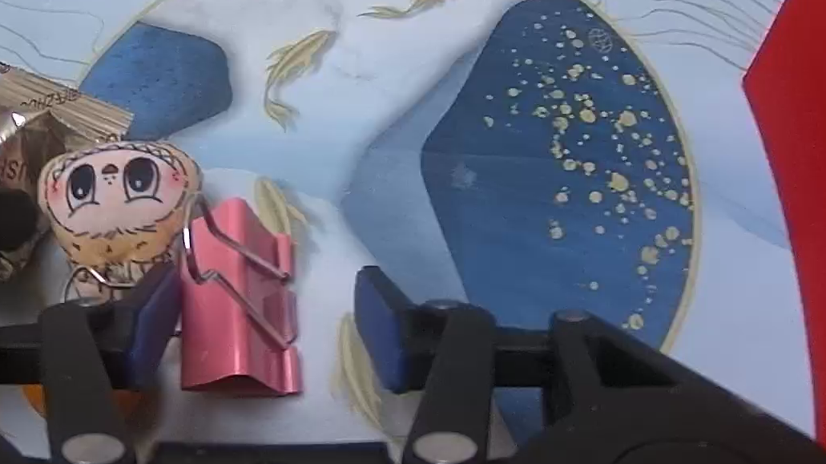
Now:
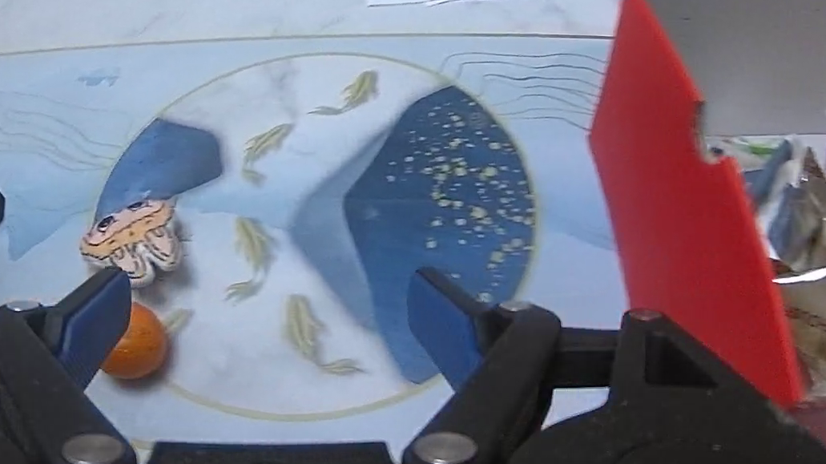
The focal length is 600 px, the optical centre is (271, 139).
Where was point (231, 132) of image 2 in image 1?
[245, 42]
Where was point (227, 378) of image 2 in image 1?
hidden
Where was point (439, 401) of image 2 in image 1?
out of view
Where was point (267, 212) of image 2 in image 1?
[302, 171]
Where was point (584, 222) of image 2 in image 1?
[752, 205]
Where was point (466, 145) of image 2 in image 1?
[591, 76]
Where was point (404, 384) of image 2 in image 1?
out of view
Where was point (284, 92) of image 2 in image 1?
out of view
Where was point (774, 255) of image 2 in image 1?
out of view
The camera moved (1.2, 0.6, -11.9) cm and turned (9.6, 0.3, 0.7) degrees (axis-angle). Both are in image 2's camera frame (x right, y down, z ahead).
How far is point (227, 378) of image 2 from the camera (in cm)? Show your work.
In image 1: hidden, so can't triangulate
Depth by eye: about 25.6 cm
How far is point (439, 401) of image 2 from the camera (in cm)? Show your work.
In image 1: out of view, so can't triangulate
Depth by eye: about 23.2 cm
